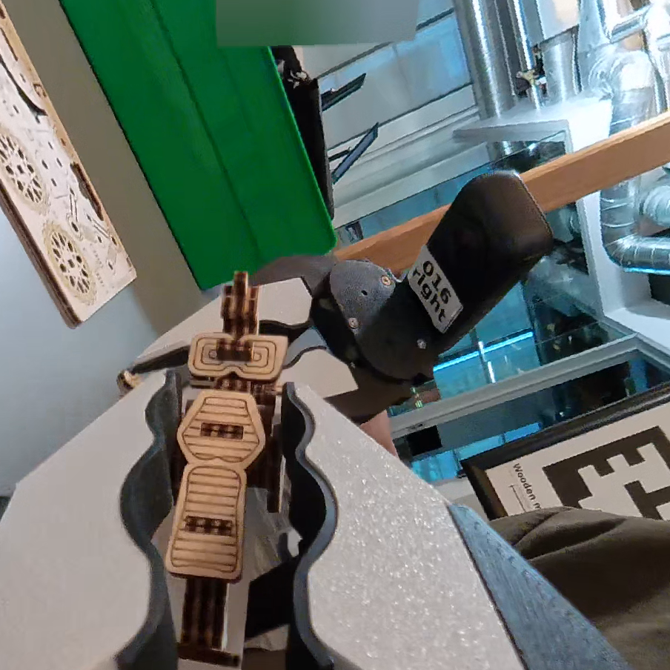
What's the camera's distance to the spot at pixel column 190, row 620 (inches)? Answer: The depth is 4.4in.
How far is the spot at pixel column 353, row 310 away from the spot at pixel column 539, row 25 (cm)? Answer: Straight line: 529.3cm.
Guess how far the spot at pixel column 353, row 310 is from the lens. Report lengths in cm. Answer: I'd say 31.5cm.
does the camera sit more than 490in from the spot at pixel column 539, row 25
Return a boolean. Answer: False
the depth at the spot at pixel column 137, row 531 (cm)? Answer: Looks like 8.3cm.
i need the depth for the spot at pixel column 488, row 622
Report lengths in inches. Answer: Looks like 2.9in.
